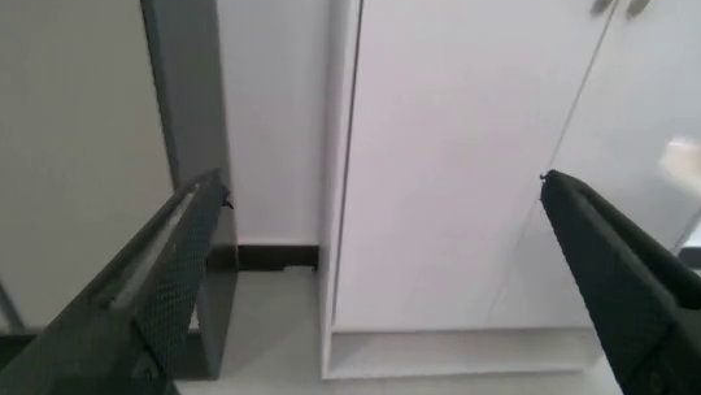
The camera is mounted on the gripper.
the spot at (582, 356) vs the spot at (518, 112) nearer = The spot at (518, 112)
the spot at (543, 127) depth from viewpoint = 46.7 cm
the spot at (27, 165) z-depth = 44.5 cm
